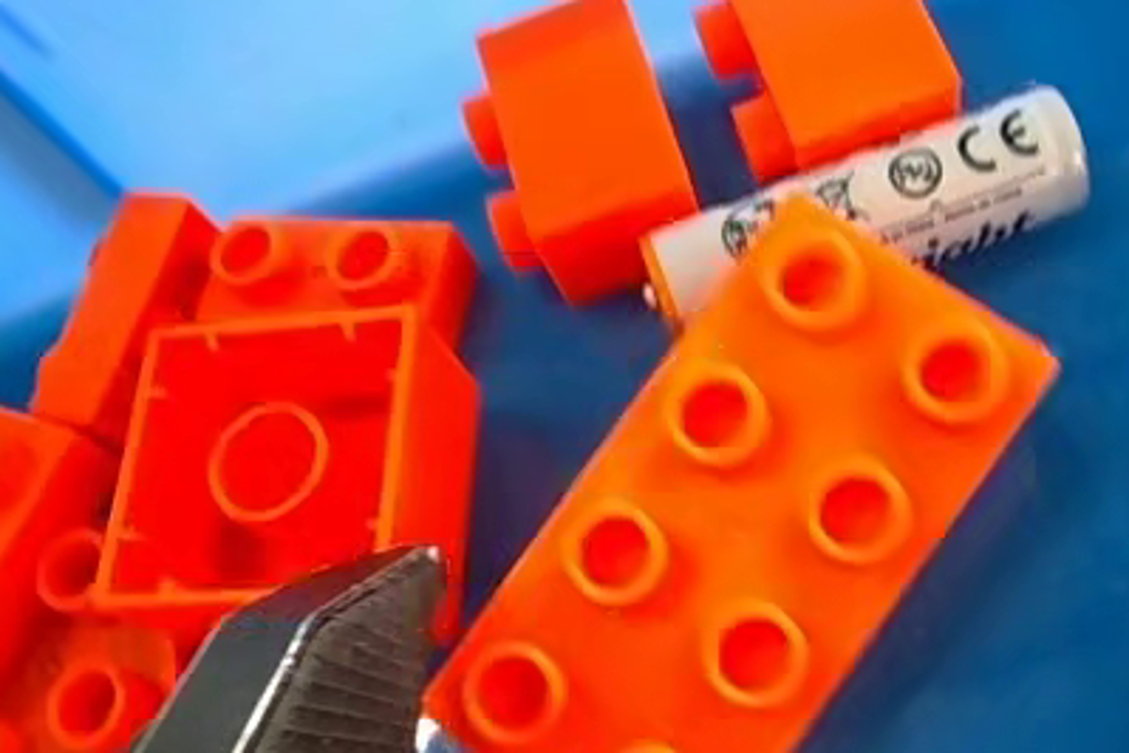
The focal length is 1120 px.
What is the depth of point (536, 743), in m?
0.10
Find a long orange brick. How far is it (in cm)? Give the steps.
Pixel: (745, 550)
Edges: (599, 448), (874, 638)
Span in pixels = sqrt((874 - 599)^2 + (638 - 448)^2) = 334 px
Real span: about 3.1 cm
Depth = focal length * real span / span in pixels = 1120 * 3.1 / 334 = 10.4 cm
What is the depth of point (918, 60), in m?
0.13
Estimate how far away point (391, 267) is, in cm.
13.4
